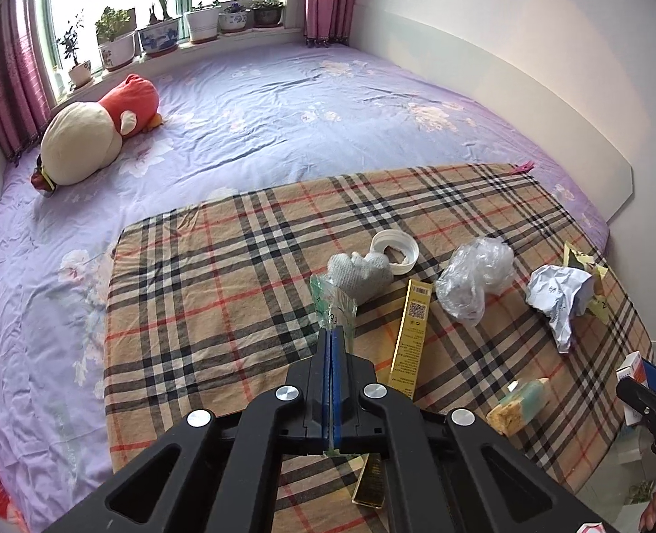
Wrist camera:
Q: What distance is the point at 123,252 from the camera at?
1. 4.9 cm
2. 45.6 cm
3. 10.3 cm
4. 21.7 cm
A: 4. 21.7 cm
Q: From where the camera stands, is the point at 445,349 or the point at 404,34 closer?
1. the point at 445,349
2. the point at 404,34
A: 1. the point at 445,349
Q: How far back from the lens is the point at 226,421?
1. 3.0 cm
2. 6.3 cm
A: 2. 6.3 cm
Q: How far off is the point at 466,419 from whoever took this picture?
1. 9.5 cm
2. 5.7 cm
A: 2. 5.7 cm
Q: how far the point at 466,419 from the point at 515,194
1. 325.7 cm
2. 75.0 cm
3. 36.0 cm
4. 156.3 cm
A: 3. 36.0 cm
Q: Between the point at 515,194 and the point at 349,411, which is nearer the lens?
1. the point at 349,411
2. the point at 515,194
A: 1. the point at 349,411
